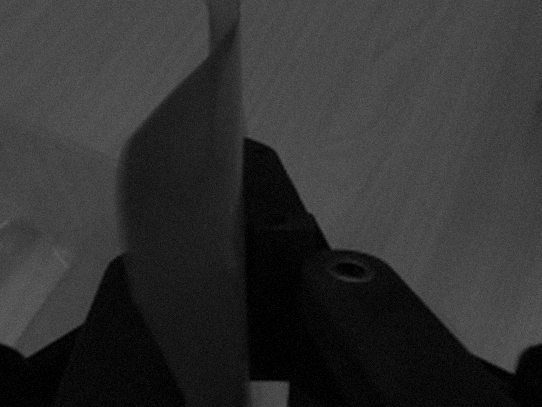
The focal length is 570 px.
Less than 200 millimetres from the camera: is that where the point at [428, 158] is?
No.

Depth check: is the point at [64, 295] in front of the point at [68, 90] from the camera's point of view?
Yes.

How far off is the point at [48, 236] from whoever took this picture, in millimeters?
290

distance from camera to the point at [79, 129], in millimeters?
331

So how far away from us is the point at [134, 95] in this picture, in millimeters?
345

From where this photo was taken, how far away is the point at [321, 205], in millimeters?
314

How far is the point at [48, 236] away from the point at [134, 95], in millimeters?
107

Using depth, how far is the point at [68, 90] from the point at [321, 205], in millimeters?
174

